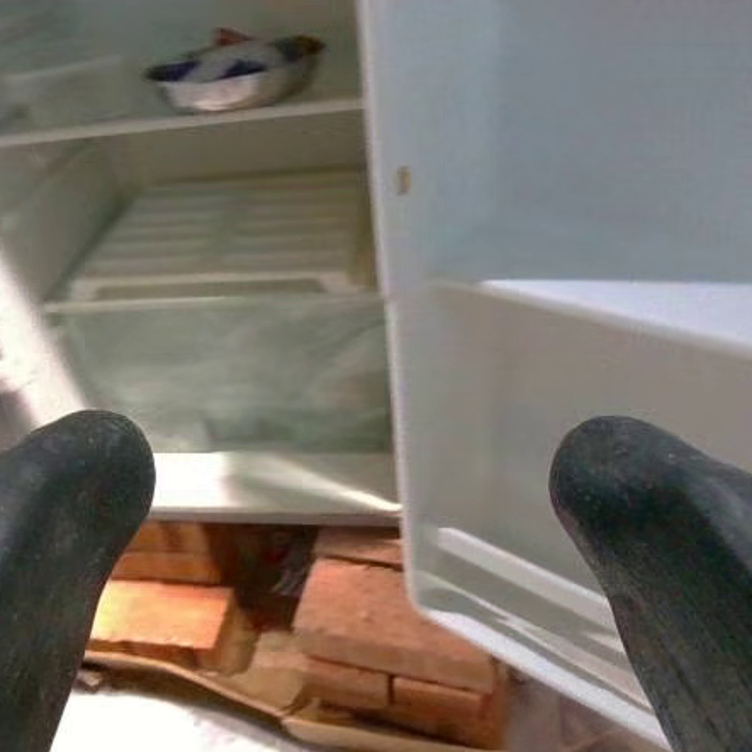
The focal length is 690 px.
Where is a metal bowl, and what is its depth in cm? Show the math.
Pixel: (233, 70)
Opposite edges: (159, 89), (317, 67)
Size in pixels = √((317 − 159)² + (89 − 67)²) = 160 px
Actual size ≈ 13.4 cm
Distance from the camera = focal length × actual size / size in pixels = 690 × 13.4 / 160 = 57.8 cm
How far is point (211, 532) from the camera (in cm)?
85.9
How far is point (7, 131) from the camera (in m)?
0.633
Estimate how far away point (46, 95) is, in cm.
60.9
